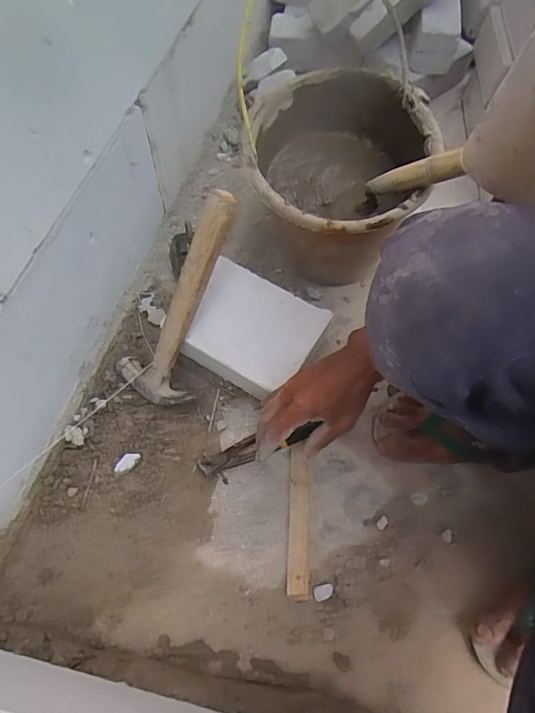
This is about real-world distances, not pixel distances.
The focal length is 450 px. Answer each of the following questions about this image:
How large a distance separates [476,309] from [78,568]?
540mm

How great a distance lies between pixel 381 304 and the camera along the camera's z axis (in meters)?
0.262

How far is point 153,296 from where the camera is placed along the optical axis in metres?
0.705

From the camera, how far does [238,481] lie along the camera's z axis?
588 mm

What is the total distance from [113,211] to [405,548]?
565mm

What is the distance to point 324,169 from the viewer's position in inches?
26.70

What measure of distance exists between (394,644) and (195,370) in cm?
42.7

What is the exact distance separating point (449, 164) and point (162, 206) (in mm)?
432

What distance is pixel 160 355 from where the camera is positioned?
590 millimetres

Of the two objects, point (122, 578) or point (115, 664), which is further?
point (122, 578)

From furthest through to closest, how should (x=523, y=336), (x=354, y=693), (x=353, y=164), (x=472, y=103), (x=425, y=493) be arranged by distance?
1. (x=472, y=103)
2. (x=353, y=164)
3. (x=425, y=493)
4. (x=354, y=693)
5. (x=523, y=336)

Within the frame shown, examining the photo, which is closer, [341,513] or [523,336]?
[523,336]

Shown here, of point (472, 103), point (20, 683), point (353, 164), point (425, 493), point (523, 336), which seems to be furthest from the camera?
point (472, 103)

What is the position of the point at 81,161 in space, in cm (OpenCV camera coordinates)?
(-19.9, -20.9, 47.8)

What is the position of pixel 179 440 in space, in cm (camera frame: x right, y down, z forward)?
(-12.0, 11.4, 60.6)

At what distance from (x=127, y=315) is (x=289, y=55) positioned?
0.621m

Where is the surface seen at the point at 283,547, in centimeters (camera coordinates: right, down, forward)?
(2.0, 23.6, 55.1)

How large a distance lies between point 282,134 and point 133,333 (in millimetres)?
368

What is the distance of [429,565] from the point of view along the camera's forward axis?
54.6cm

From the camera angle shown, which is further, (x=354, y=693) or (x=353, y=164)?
(x=353, y=164)

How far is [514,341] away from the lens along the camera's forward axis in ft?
0.726

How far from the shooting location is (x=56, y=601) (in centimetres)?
52.3

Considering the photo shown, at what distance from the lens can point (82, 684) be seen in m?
0.435
